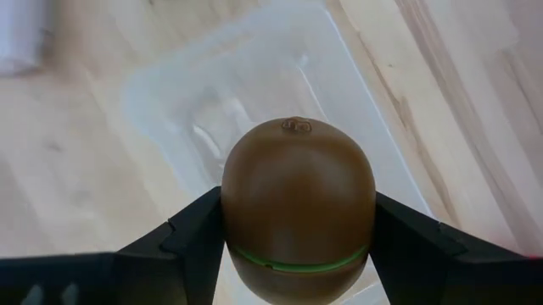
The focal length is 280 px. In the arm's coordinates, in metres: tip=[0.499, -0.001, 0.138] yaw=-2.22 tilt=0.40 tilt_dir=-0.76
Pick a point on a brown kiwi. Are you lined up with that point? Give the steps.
Brown kiwi: at (299, 191)
Spot straight below the gripper: (299, 203)
Error right in the image ≈ -0.003 m
Error up in the image ≈ 0.008 m
Image right, in the arm's axes = (cos(yaw), sin(yaw)) = (cos(-2.22), sin(-2.22)) = (-0.605, -0.797)
Image up, in the arm's axes = (-sin(yaw), cos(yaw)) = (0.797, -0.605)
Move = error right · image right + error up · image up = -0.003 · (-0.605, -0.797) + 0.008 · (0.797, -0.605) = (0.008, -0.002) m
Target = tip + move = (0.499, -0.001) + (0.008, -0.002) = (0.507, -0.003) m
Length of the move = √(0.008² + (-0.002)²) = 0.008 m
Lined up (within 0.02 m)? 0.008 < 0.02, so yes
